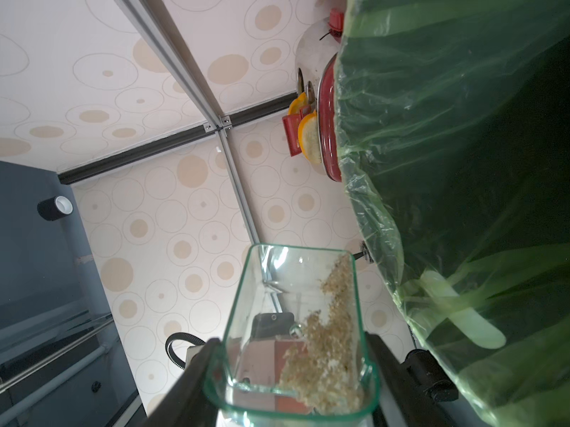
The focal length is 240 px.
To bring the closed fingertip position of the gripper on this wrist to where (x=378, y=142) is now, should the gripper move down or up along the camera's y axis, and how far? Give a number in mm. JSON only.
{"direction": "up", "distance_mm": 103}

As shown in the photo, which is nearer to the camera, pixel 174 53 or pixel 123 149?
pixel 174 53

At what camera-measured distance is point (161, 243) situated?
0.825m

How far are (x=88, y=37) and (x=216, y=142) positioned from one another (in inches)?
17.33

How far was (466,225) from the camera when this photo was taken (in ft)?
0.638

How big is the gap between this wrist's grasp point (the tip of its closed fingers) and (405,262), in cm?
13.0

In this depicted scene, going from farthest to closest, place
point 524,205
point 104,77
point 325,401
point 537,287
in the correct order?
1. point 104,77
2. point 524,205
3. point 537,287
4. point 325,401

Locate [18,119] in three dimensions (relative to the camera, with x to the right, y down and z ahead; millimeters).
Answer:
(-557, -183, 524)

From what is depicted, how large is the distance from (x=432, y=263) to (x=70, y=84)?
26.34 inches

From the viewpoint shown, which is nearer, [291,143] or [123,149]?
[291,143]

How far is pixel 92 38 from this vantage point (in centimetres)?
40.9

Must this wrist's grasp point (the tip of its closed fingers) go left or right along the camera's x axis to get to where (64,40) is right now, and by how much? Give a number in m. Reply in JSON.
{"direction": "left", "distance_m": 0.358}

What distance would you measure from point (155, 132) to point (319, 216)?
1.916 ft

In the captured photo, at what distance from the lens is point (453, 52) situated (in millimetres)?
152

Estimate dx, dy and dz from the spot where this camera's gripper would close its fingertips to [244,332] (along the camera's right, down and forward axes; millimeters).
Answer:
(-21, -6, 2)

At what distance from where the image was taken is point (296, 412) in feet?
0.252

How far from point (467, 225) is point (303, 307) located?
0.565ft

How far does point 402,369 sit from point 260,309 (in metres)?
0.058

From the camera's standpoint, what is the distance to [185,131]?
807 millimetres

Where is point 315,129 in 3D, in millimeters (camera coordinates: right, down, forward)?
(56, -140, 426)

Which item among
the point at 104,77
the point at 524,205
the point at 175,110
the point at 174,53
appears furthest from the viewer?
the point at 175,110

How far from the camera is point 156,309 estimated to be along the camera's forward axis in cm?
82.0

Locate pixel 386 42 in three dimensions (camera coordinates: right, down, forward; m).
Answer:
(0.059, -0.091, 0.134)

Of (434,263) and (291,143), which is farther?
(291,143)

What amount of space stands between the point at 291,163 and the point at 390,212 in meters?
0.665

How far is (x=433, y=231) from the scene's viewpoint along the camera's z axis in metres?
0.195

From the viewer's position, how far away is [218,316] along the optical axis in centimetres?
82.4
